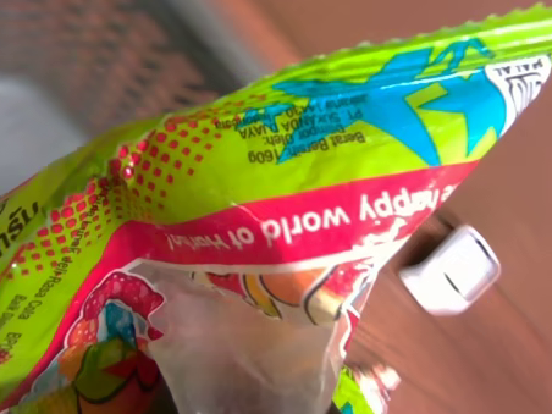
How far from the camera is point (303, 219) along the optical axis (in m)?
0.074

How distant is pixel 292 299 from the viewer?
0.077 metres

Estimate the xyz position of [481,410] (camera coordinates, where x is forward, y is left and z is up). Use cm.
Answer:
(73.9, -36.5, -36.5)

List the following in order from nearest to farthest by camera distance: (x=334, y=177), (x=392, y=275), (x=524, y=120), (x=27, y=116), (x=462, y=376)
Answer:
(x=334, y=177) < (x=27, y=116) < (x=524, y=120) < (x=392, y=275) < (x=462, y=376)

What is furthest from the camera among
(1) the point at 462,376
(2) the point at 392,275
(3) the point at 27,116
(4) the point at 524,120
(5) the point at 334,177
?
(1) the point at 462,376

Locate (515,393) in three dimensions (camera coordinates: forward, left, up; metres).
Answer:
(0.798, -0.456, -0.358)

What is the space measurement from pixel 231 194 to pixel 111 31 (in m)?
0.518

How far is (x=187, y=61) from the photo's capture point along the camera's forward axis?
54.4 cm

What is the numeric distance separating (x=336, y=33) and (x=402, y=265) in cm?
39.0

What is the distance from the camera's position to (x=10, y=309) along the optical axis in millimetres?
79

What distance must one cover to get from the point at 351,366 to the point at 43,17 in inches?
24.60

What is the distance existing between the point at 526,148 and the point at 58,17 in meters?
0.647

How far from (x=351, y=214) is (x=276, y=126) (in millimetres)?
21

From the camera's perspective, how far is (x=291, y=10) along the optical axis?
2.027 ft

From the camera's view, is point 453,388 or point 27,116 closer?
point 27,116

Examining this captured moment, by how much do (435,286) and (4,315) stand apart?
657 mm

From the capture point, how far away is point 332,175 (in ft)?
0.241

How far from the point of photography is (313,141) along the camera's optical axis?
2.92 inches

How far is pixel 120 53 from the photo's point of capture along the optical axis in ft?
1.619

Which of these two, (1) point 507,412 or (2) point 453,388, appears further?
(1) point 507,412

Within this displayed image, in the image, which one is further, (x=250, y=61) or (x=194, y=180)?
(x=250, y=61)

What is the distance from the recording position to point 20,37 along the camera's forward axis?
16.57 inches

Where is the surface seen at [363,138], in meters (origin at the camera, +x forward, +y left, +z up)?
(0.073, -0.015, 0.012)
